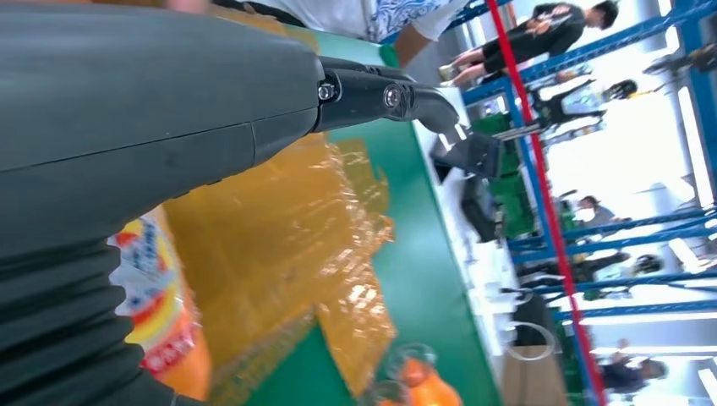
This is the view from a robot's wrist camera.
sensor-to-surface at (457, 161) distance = 851 mm
